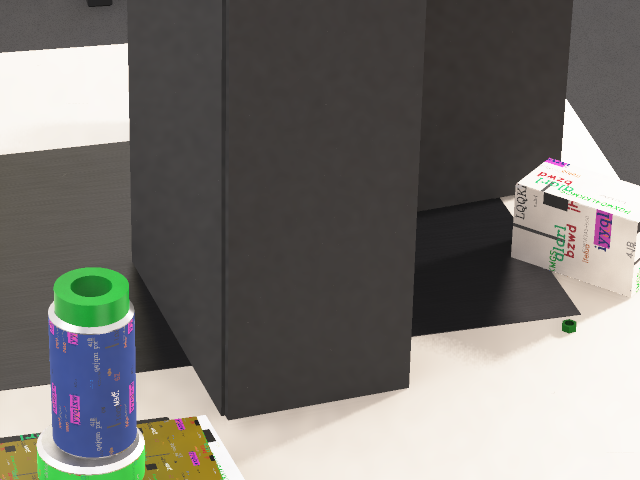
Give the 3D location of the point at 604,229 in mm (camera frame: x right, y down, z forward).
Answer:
(266, -10, 2369)

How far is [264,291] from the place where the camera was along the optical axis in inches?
84.26

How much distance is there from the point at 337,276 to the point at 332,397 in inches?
4.83

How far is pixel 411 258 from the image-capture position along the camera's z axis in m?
2.18

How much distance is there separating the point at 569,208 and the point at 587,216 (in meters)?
0.02

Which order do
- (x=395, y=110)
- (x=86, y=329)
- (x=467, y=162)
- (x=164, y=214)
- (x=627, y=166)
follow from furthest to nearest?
(x=627, y=166)
(x=467, y=162)
(x=164, y=214)
(x=395, y=110)
(x=86, y=329)

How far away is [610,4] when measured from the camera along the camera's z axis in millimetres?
5170

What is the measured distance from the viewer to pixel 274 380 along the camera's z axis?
218.8 cm

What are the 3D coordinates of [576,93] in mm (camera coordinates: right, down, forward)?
(486, -278, 4812)

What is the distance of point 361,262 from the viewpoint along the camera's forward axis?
2160 millimetres

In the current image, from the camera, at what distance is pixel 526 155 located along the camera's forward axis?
253.3 cm

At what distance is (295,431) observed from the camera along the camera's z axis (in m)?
2.18

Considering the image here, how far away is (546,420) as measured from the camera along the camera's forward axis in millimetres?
2204

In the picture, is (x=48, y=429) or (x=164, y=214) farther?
(x=164, y=214)

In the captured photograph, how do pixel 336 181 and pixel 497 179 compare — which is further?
pixel 497 179

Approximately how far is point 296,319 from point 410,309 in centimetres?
10.5

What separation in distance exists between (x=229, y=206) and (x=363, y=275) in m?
0.15

